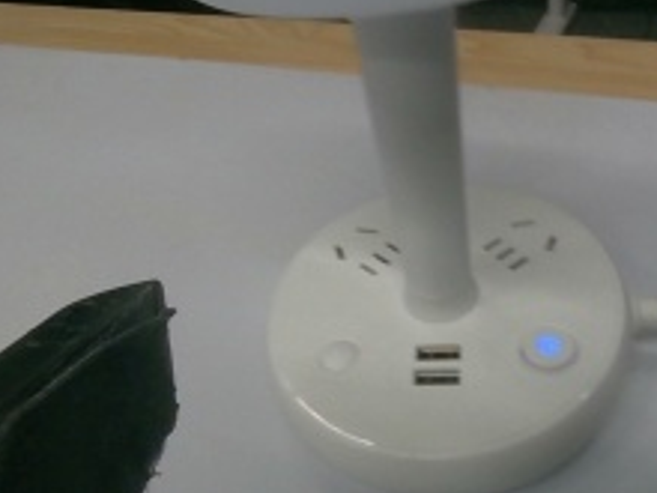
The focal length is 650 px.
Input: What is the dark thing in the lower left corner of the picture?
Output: It is a dark green, pointed thing with a ridge along it, possibly a gripper finger.
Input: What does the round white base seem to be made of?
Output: It seems to be made of smooth, glossy plastic.
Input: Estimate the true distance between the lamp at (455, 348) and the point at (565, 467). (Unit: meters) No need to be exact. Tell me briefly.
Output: The real-world distance between the lamp at (455, 348) and the point at (565, 467) is approximately 0.05 meters.
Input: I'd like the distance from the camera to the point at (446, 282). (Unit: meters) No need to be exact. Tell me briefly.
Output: From where the picture was taken, the point at (446, 282) is about 0.19 meters away.
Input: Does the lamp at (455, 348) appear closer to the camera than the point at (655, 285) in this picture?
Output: Yes.
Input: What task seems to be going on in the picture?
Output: The gripper may be about to press a button or plug something into the device, though the exact task isn't clear.
